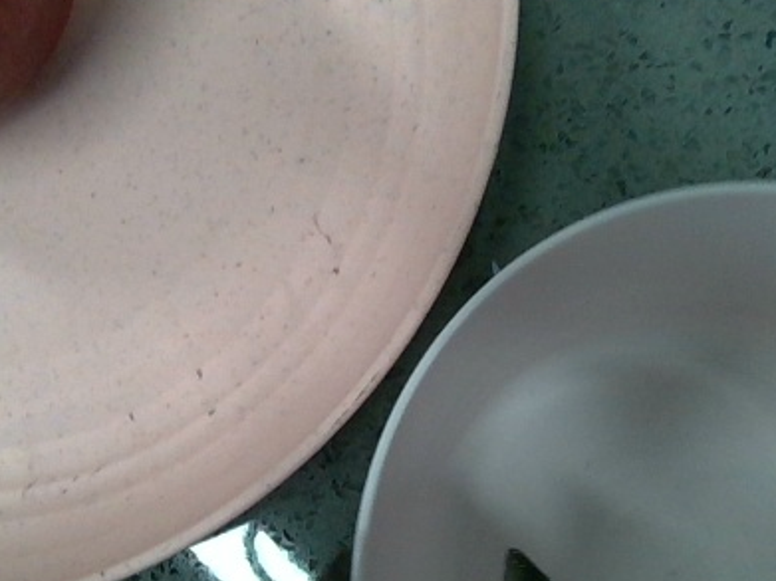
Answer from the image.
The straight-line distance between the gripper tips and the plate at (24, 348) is 10.1 centimetres.
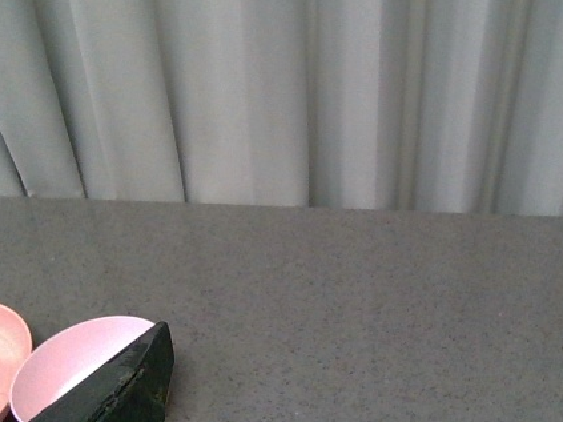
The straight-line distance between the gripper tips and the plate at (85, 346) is 43.5 centimetres.
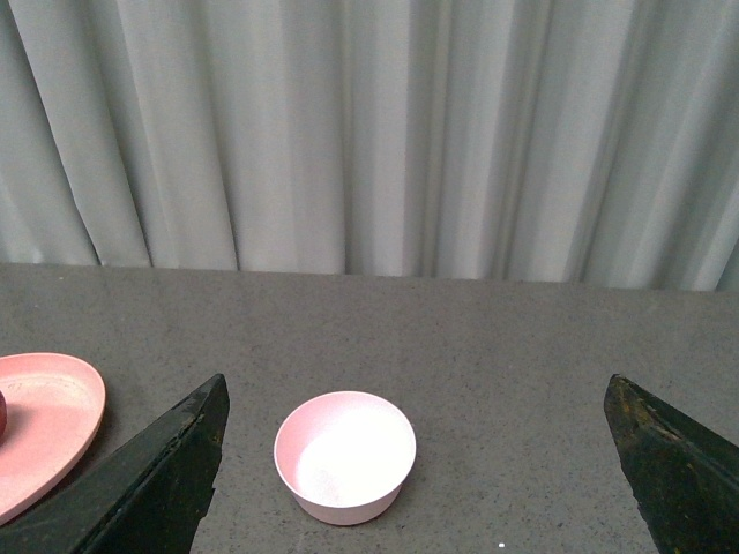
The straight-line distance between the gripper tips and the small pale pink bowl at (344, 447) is 37.0 centimetres.
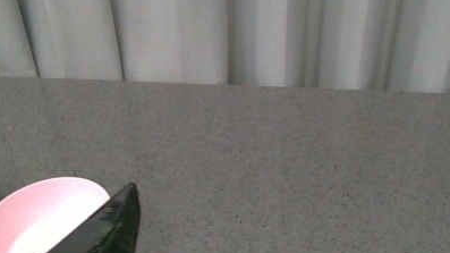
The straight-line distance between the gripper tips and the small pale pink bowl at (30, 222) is 43.9 centimetres.
